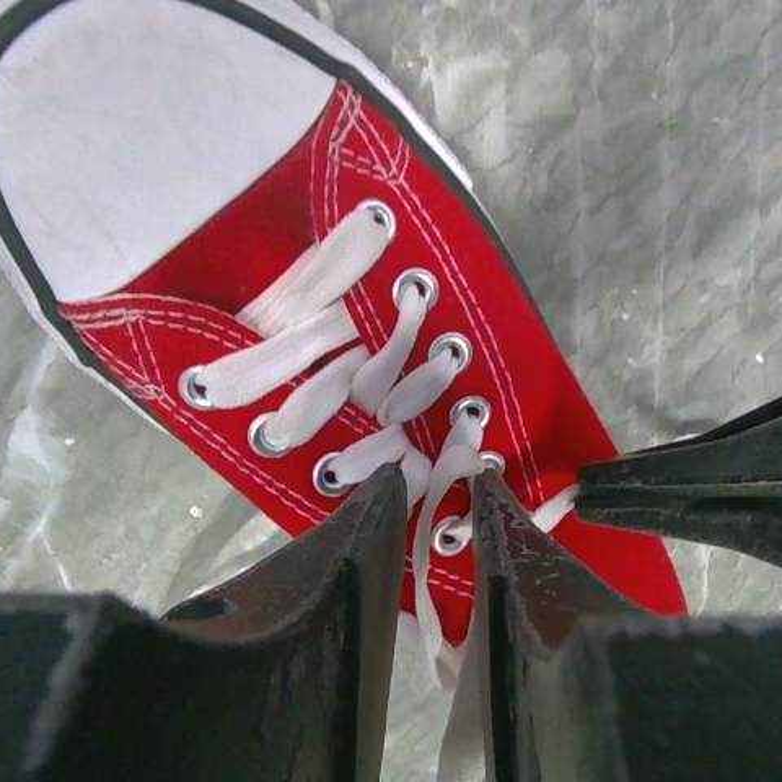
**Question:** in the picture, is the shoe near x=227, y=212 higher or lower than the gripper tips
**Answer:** higher

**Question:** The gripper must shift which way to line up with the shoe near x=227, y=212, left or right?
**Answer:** left

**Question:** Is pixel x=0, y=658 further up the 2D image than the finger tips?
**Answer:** no

